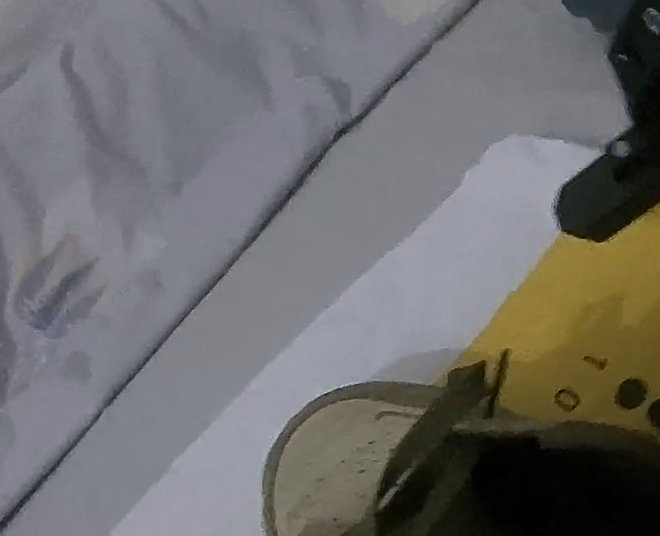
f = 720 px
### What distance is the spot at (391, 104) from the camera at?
55.5 centimeters

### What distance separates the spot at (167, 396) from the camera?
43.0 centimeters

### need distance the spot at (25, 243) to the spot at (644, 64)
63.1 centimeters

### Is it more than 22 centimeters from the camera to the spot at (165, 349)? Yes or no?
Yes

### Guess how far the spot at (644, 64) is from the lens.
14.1 centimeters

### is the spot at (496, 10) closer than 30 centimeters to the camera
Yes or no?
No

